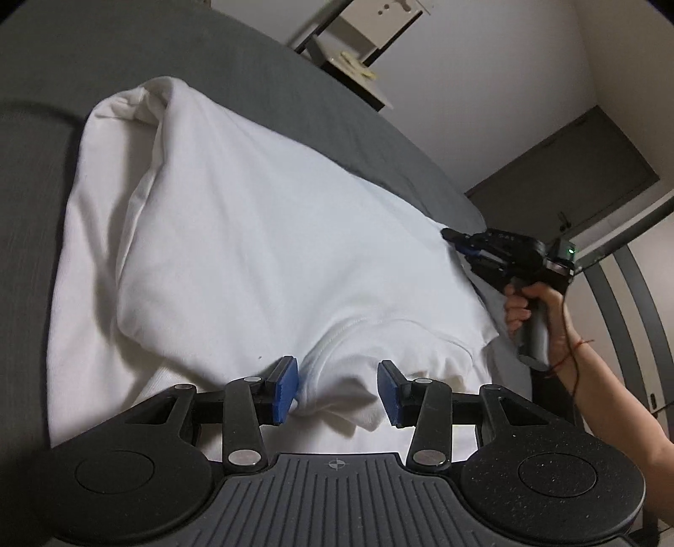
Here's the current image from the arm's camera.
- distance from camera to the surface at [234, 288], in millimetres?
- Somewhere near 134 mm.
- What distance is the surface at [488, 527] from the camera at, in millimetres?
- Approximately 41 mm.
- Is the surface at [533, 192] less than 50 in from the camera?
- no
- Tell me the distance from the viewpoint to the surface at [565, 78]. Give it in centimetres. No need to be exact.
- Roughly 144 cm from the viewpoint.
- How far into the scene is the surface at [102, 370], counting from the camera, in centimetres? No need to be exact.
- That's 9 cm.
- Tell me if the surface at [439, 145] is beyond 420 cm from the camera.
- no
